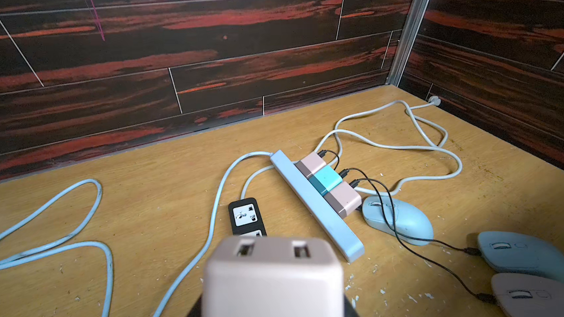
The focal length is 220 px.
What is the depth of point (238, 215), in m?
0.353
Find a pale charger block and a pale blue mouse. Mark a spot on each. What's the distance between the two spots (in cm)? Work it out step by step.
Pale charger block: pixel (272, 290), depth: about 6.2 cm
Pale blue mouse: pixel (398, 218), depth: about 34.3 cm
Offset across the image: about 20.6 cm
Depth offset = 34.3 - 6.2 = 28.1 cm
Distance = sqrt(offset across the image^2 + depth offset^2) = sqrt(20.6^2 + 28.1^2) = 34.8 cm
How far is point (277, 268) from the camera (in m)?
0.064
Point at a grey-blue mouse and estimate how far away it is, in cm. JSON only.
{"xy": [522, 256], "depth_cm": 30.2}
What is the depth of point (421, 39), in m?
0.690
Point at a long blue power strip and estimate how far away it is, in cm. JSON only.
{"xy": [317, 207], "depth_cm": 34.4}
